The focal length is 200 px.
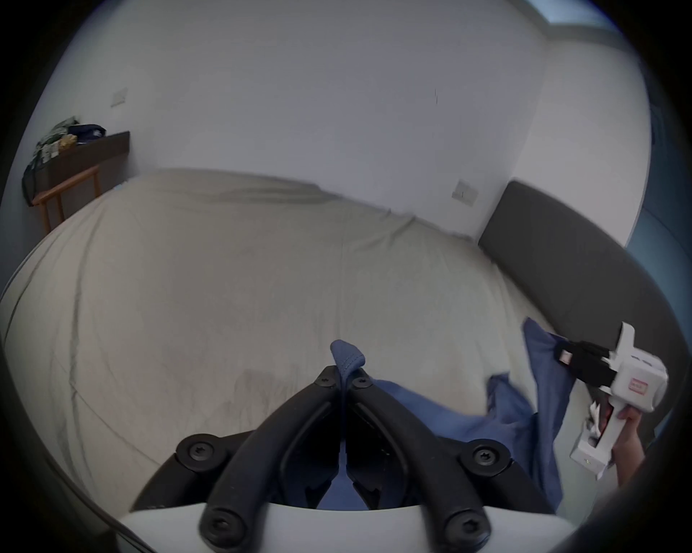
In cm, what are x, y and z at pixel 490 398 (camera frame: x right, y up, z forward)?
(26.7, -22.3, 27.5)

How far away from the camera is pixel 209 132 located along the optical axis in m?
0.676

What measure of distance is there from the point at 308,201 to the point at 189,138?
29.90 inches

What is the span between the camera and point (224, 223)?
46.2cm

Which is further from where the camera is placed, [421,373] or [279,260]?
[279,260]

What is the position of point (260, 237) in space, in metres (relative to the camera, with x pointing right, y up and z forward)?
(-0.205, 0.098, 0.459)

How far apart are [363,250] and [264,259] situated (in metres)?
0.269

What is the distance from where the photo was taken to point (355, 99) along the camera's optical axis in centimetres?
68.0

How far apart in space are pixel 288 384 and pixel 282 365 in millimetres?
27

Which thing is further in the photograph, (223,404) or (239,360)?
(239,360)

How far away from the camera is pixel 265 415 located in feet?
0.606

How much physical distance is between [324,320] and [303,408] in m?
0.259

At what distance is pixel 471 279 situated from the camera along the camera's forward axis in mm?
663

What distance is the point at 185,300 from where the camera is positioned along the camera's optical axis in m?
0.258

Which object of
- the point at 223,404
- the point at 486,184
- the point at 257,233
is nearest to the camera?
the point at 223,404

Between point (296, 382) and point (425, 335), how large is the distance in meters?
0.256

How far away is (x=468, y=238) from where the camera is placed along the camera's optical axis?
1163 mm

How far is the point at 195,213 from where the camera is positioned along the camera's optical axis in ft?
1.500

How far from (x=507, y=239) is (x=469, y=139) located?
0.585 m

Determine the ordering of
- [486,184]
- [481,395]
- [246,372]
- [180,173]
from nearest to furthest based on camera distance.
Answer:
1. [246,372]
2. [481,395]
3. [180,173]
4. [486,184]

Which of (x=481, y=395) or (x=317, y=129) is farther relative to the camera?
(x=317, y=129)

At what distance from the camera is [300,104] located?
676 mm

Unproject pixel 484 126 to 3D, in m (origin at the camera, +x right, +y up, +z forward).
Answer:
(0.738, 0.811, 0.730)
